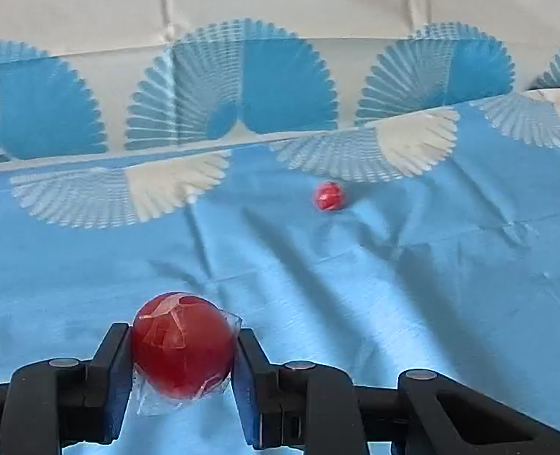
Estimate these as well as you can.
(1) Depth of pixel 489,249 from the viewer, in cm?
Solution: It's about 50.7 cm away.
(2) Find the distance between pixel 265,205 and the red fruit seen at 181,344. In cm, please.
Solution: ~44.3 cm
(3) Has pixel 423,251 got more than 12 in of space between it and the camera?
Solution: Yes
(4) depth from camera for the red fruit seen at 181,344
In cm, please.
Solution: Roughly 12.5 cm.
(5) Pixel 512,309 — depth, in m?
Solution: It's roughly 0.441 m from the lens.
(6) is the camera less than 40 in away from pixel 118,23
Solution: Yes
